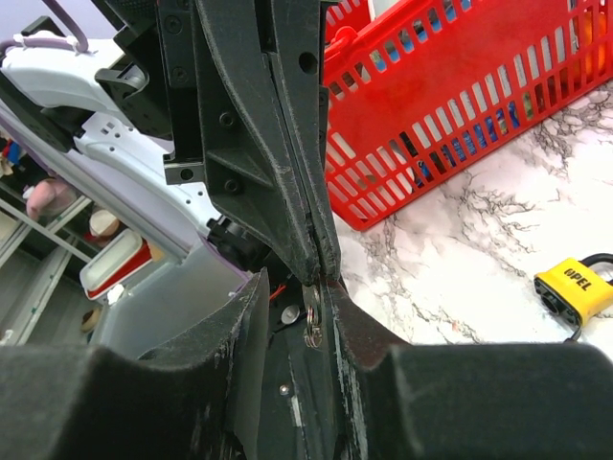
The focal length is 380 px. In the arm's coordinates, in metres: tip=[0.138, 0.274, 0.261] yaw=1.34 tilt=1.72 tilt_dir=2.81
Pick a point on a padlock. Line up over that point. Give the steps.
Padlock: at (573, 291)
Spot straight below the gripper: (293, 281)
Offset right in the picture ≈ 0.117 m
Offset up in the picture ≈ 0.094 m (as if seen from straight overhead; perspective puts the point's pixel below the landing spot)
Picture right, in the arm's axes = (cos(yaw), sin(yaw)) = (cos(1.34), sin(1.34)) = (0.229, 0.973)
Picture up, in the arm's axes = (-sin(yaw), cos(yaw)) = (-0.973, 0.229)
Move = offset right * picture right + offset up * picture up = 0.117 * (0.229, 0.973) + 0.094 * (-0.973, 0.229) = (-0.065, 0.135) m
Target = tip + move = (0.138, 0.274) + (-0.065, 0.135) = (0.073, 0.409) m
Distance to move = sqrt((-0.065)^2 + 0.135^2) = 0.150 m
Lined up to begin with (within 0.02 m)? 0.150 >= 0.02, so no
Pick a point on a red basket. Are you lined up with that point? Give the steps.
Red basket: at (442, 80)
Spot straight below the gripper: (293, 281)
Offset right in the picture ≈ 0.113 m
Offset up in the picture ≈ 0.303 m
Picture right, in the arm's axes = (cos(yaw), sin(yaw)) = (cos(1.34), sin(1.34)) = (0.229, 0.973)
Picture up, in the arm's axes = (-sin(yaw), cos(yaw)) = (-0.973, 0.229)
Move = offset right * picture right + offset up * picture up = 0.113 * (0.229, 0.973) + 0.303 * (-0.973, 0.229) = (-0.269, 0.179) m
Target = tip + move = (0.138, 0.274) + (-0.269, 0.179) = (-0.131, 0.453) m
Distance to move = sqrt((-0.269)^2 + 0.179^2) = 0.323 m
Lined up (within 0.02 m)? 0.323 >= 0.02, so no
